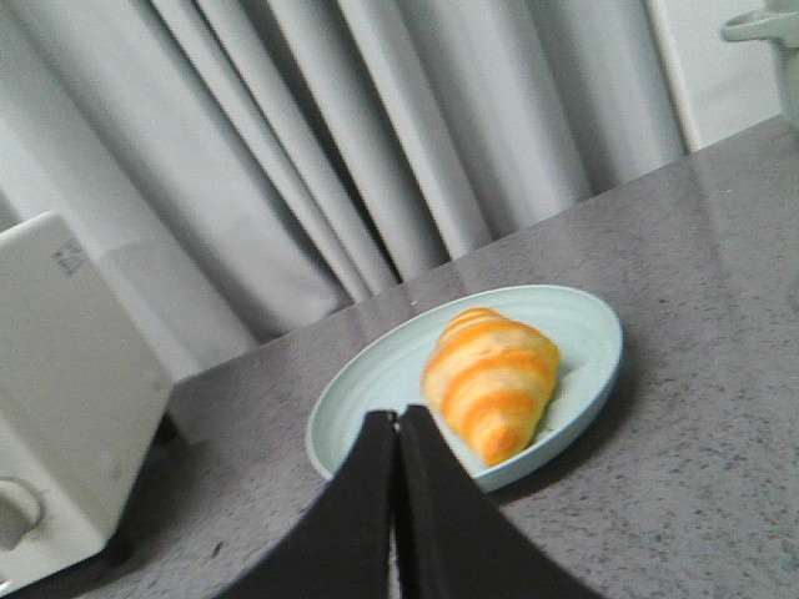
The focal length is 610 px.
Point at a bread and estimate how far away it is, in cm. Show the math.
Location: (490, 377)
Endpoints: (461, 436), (518, 322)
Size in the image = √((518 − 461)² + (436 − 322)²) = 127 px
True size ≈ 7.3 cm
Distance = focal length × true size ÷ size in the image = 610 × 7.3 ÷ 127 = 35.1 cm
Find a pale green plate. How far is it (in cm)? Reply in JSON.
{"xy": [381, 377], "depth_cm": 45.3}
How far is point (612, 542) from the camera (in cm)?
25.4
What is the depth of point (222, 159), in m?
0.60
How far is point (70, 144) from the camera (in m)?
0.58
